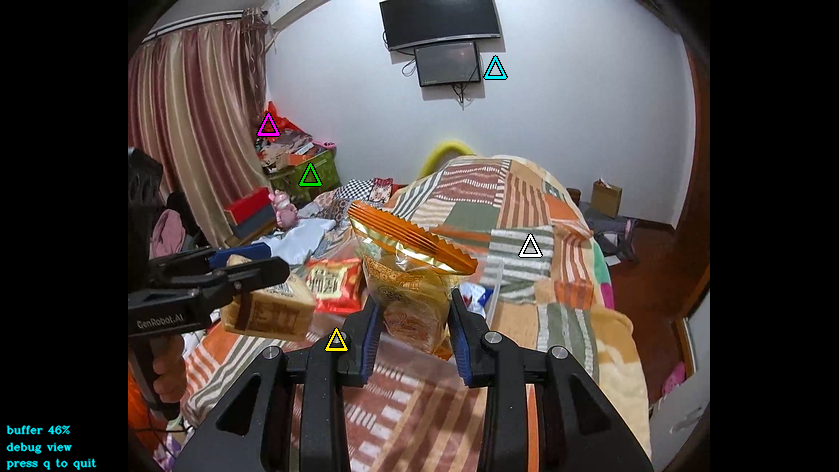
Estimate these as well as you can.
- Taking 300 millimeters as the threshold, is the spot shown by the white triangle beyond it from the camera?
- Yes
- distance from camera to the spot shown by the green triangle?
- 1509 millimeters
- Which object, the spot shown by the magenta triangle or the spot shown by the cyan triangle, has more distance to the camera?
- The spot shown by the magenta triangle
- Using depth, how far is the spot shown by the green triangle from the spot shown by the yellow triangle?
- 1698 millimeters
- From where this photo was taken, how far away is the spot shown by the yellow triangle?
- 75 millimeters
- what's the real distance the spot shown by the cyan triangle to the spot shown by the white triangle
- 1305 millimeters
